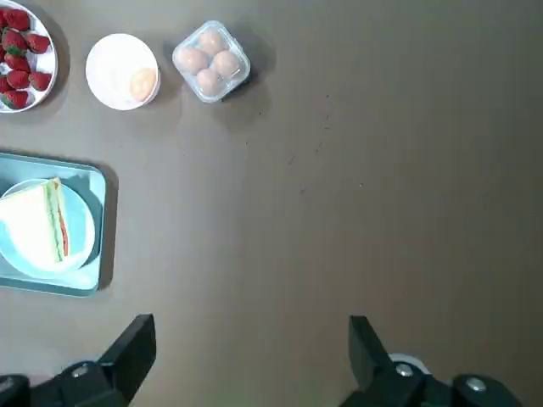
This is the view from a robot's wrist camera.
Input: Depth to the spot at (94,202), please. Reply in plain English.
Output: I'd estimate 60.1 centimetres.
Input: what is distance between the spot at (482,94) and the spot at (428,243)
Reply in plain English.
Output: Looks like 27.8 centimetres.
Input: Between the spot at (439,169) and the spot at (41,292), what's the distance? Reply in plain English.
Output: Straight line: 78.1 centimetres.
